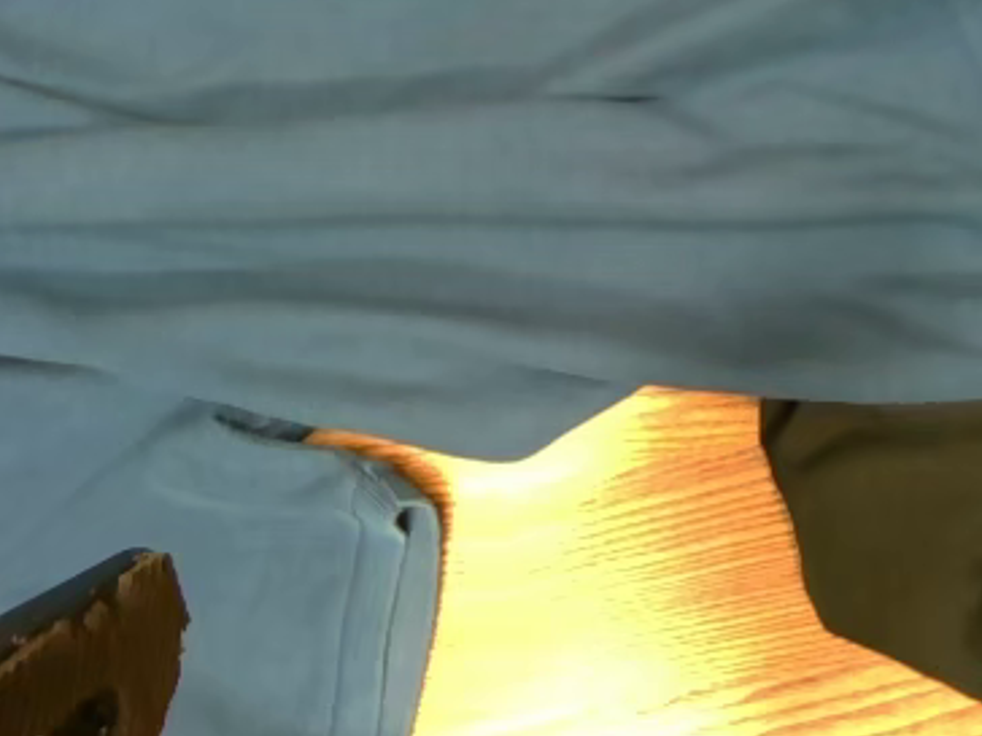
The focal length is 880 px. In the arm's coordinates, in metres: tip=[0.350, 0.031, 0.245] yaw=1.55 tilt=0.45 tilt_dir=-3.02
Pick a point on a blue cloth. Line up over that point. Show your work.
Blue cloth: at (411, 119)
Going straight down, the gripper lands at: (631, 376)
Gap right in the image: about -0.091 m
Gap up in the image: about 0.102 m
Image right, in the arm's axes = (cos(yaw), sin(yaw)) = (cos(1.55), sin(1.55)) = (0.021, 1.000)
Image up, in the arm's axes = (-sin(yaw), cos(yaw)) = (-1.000, 0.021)
Move = gap right * image right + gap up * image up = -0.091 * (0.021, 1.000) + 0.102 * (-1.000, 0.021) = (-0.104, -0.089) m
New position = tip + move = (0.350, 0.031) + (-0.104, -0.089) = (0.246, -0.058) m
Distance to move = sqrt((-0.104)^2 + (-0.089)^2) = 0.137 m
Lined up already (within 0.02 m)? 0.137 >= 0.02, so no
